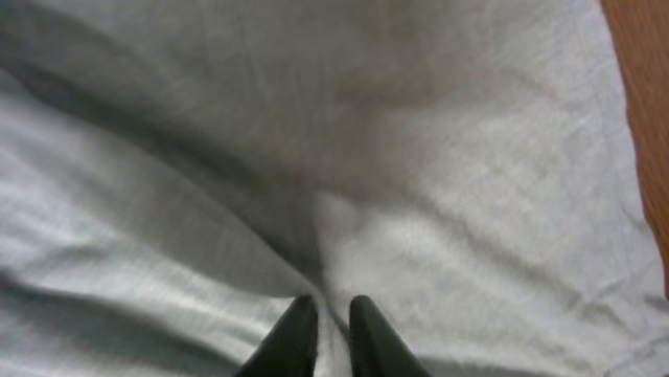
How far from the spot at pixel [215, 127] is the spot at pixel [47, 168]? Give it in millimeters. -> 44
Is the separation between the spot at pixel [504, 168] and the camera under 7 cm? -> No.
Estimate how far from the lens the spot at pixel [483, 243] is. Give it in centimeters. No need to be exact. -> 13
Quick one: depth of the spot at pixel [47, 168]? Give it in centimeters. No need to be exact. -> 9
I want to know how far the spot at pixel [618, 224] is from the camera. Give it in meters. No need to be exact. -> 0.15
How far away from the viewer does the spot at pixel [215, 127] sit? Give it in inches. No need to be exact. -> 4
